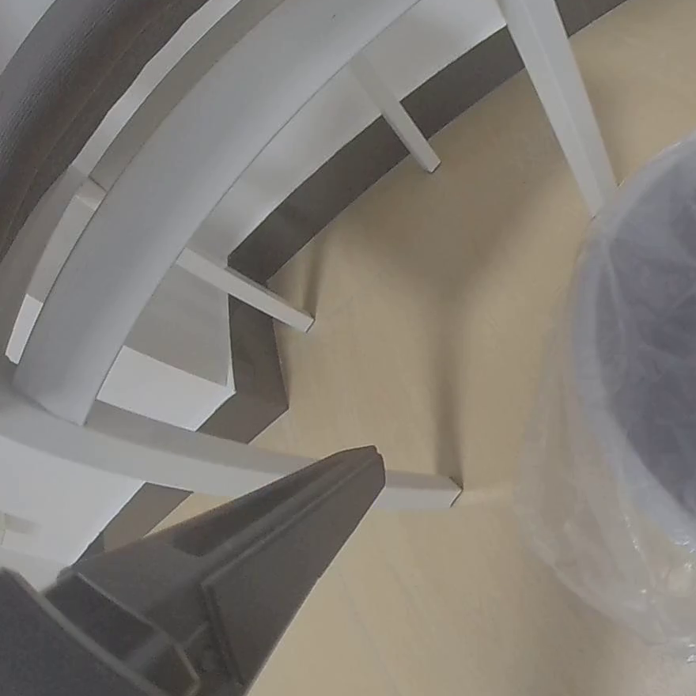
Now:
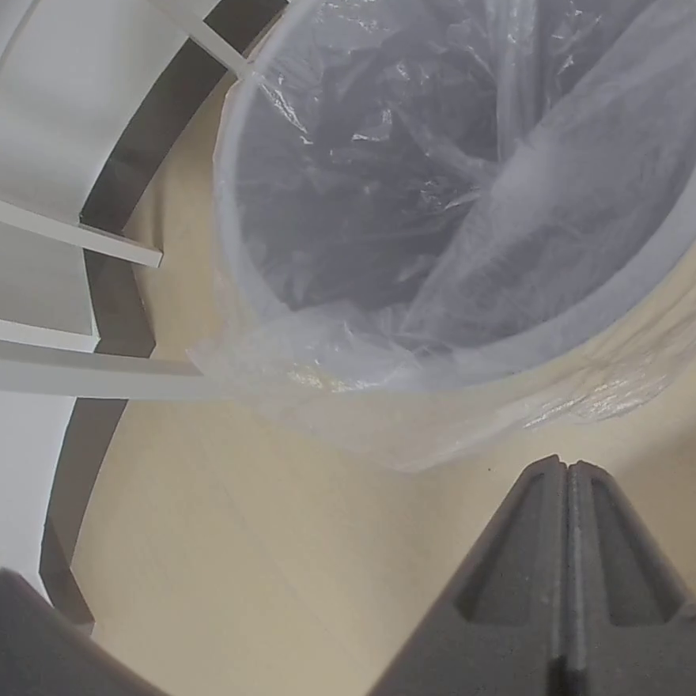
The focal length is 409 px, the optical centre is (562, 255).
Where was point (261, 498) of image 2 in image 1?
[387, 599]
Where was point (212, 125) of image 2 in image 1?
[387, 205]
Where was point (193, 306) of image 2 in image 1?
[342, 382]
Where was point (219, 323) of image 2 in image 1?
[372, 409]
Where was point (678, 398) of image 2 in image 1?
out of view
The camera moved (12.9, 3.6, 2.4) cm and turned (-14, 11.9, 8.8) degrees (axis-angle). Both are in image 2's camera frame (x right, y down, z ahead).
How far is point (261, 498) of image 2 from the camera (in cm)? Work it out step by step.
In image 1: (387, 599)
Lens distortion: too large to triangulate
Estimated depth ≈ 35.2 cm
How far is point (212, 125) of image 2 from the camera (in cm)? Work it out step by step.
In image 1: (387, 205)
Lens distortion: too large to triangulate
Estimated depth ≈ 52.2 cm
